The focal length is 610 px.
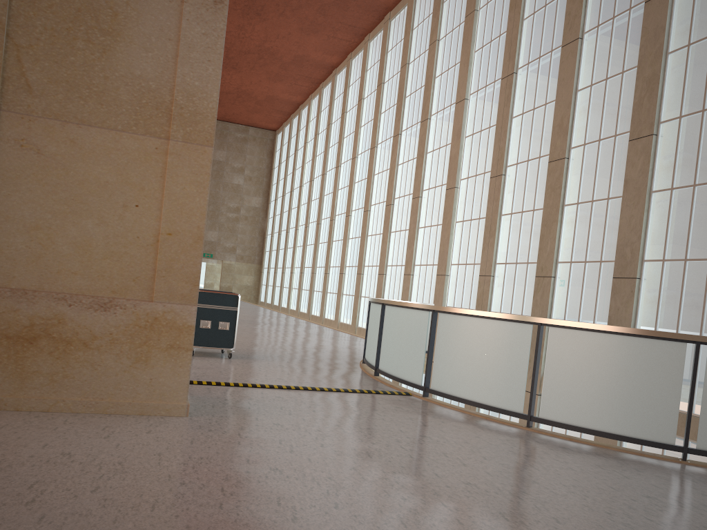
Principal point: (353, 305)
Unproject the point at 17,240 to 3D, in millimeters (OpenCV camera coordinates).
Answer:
(-3995, -768, 7267)

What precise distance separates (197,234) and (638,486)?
6.12 m

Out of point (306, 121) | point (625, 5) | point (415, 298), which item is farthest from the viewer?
point (306, 121)

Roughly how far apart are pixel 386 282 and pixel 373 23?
15723 mm

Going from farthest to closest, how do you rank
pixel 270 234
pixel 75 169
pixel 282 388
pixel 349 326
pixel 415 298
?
pixel 270 234 > pixel 349 326 > pixel 415 298 > pixel 282 388 > pixel 75 169

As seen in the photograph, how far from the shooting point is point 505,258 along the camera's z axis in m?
20.6

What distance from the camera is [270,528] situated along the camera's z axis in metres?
4.62

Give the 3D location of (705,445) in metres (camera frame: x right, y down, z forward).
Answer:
(4.83, 1.93, 8.39)

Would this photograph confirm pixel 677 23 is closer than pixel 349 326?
Yes

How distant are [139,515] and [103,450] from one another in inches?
68.9

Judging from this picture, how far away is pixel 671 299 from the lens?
45.9 ft

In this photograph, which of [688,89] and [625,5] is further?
[625,5]

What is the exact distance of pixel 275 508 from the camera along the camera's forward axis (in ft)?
16.6

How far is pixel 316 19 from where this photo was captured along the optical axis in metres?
35.3

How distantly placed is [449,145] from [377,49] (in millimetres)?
13024

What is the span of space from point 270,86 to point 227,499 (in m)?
47.3

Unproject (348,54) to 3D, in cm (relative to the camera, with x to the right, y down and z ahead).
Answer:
(-34, -1640, 4002)

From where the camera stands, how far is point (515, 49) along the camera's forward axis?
2099 cm

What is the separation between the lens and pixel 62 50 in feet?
24.0

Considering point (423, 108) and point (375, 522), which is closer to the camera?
point (375, 522)

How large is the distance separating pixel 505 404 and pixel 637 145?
893 centimetres

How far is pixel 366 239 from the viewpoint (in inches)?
1322

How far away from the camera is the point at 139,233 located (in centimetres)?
771
